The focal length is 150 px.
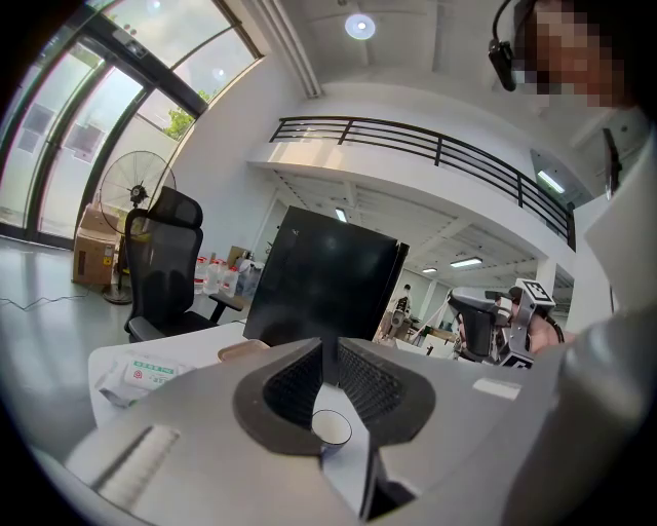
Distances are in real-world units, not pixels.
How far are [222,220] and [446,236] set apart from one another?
419.4 centimetres

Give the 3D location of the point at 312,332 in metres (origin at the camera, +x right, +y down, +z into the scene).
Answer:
(-0.043, 0.197, 0.414)

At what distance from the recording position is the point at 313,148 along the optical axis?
2074 mm

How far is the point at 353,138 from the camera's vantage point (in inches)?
83.07

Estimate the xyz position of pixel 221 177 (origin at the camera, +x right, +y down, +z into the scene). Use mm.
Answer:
(-1791, -1440, 2107)

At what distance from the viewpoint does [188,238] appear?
2.383ft

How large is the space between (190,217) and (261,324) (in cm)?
77.3

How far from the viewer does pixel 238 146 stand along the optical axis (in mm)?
2110

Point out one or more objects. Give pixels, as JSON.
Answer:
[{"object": "cup", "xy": [332, 425]}]

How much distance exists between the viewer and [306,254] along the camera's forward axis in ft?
1.42

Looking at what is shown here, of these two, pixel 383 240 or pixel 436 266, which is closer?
pixel 383 240

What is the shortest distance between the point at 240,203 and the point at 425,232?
12.518ft

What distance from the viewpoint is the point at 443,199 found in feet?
5.09

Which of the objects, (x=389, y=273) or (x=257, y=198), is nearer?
(x=389, y=273)

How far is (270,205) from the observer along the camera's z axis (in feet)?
11.37

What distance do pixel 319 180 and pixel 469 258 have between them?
3634 mm

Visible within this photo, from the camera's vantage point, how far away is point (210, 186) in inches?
79.28

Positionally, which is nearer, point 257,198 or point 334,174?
point 334,174
